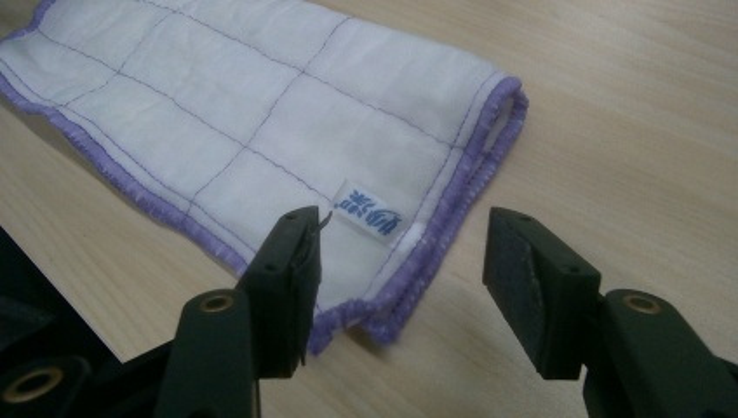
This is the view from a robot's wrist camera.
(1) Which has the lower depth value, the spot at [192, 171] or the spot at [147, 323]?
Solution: the spot at [147, 323]
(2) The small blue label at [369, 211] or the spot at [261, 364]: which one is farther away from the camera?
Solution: the small blue label at [369, 211]
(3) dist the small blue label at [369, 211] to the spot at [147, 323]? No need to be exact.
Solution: 9 cm
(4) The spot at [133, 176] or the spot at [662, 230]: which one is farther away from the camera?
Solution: the spot at [133, 176]
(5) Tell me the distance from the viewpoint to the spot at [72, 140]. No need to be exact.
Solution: 18 cm
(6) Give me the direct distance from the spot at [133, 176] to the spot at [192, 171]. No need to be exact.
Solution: 3 cm
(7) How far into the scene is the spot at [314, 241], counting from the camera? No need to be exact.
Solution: 8 cm
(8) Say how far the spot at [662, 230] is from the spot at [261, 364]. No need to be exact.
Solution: 14 cm
